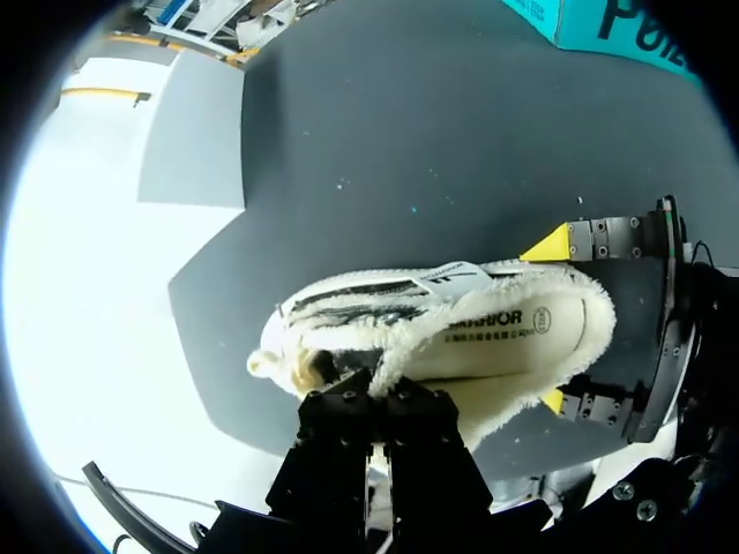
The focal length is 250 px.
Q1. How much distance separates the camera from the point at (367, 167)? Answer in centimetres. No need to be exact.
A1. Looks like 19 cm.

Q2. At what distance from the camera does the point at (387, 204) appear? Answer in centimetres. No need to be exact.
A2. Estimated at 18 cm.

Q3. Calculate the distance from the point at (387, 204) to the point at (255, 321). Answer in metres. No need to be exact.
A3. 0.20 m or so.

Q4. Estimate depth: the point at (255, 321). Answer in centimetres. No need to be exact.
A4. Close to 27 cm.

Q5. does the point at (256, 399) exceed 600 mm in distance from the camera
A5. nope

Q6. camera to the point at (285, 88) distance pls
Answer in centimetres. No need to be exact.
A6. 21 cm or so.

